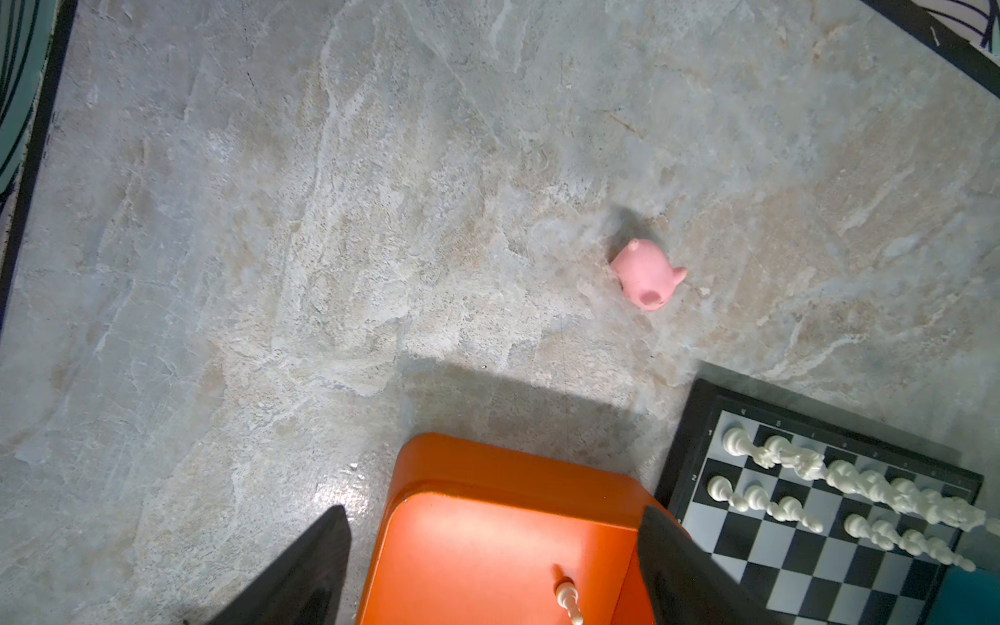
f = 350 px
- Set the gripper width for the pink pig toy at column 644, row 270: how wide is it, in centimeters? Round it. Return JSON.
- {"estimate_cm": 4}
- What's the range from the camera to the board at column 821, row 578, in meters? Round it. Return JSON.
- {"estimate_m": 0.28}
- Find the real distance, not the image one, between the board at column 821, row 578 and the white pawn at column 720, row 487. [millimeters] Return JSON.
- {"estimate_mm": 133}
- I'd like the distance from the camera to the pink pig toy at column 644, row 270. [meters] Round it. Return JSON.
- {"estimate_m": 0.21}
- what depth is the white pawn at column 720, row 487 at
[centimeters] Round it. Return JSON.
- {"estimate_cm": 24}
